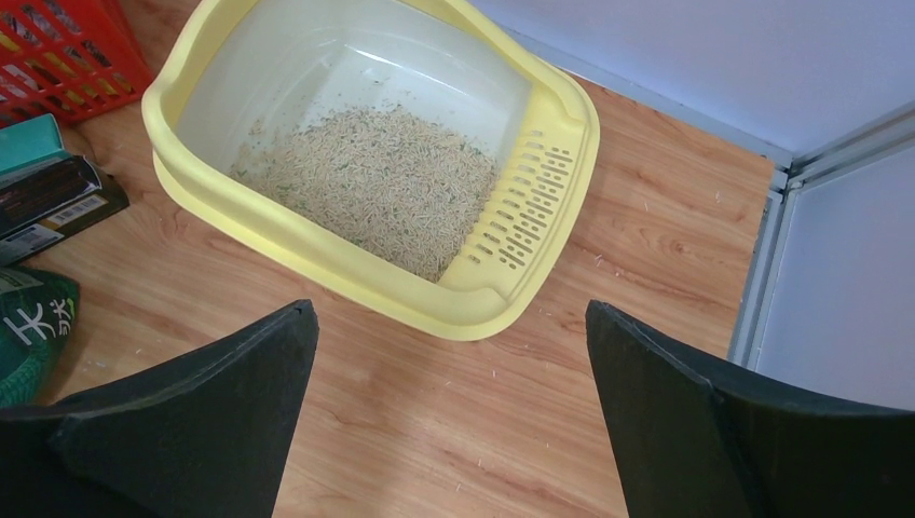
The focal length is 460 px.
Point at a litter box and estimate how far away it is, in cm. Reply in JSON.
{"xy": [277, 62], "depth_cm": 49.3}
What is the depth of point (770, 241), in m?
0.560
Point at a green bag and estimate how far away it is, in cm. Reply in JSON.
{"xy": [39, 296], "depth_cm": 40.8}
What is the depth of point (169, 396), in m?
0.075
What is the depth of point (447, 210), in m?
0.489
